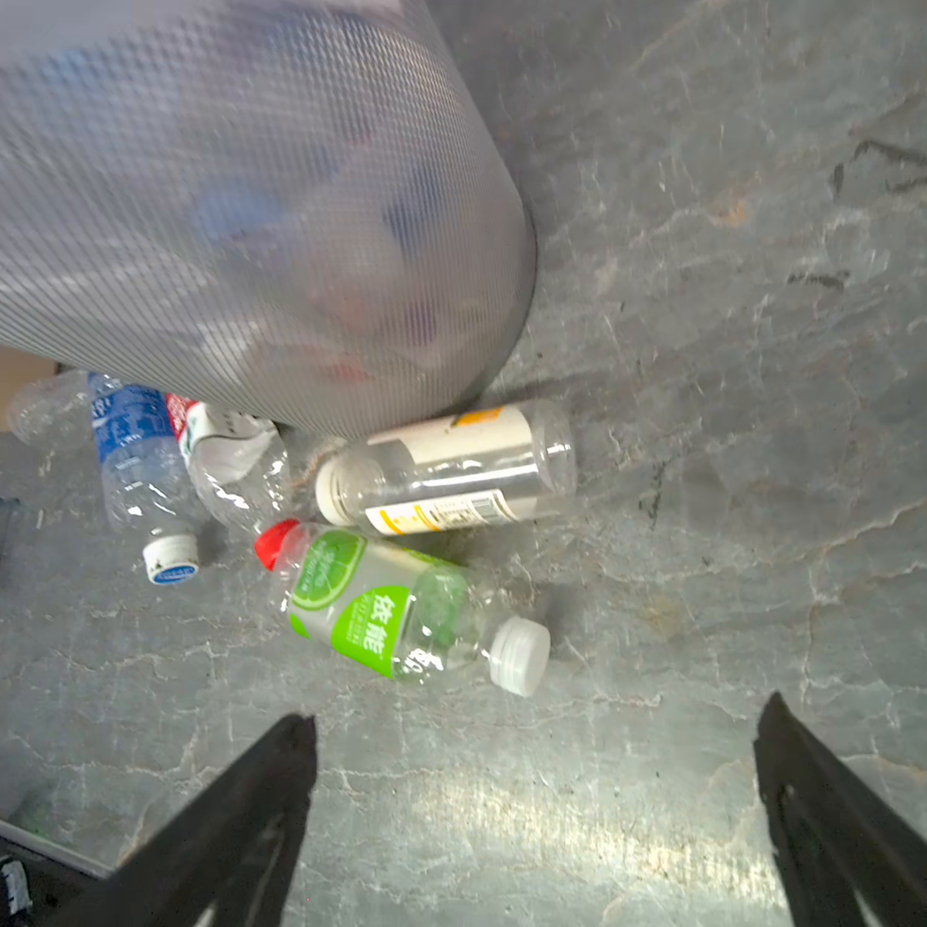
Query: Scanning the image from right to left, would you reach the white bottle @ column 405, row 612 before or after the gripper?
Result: After
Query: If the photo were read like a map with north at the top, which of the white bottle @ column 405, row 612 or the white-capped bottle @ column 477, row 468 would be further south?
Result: The white bottle
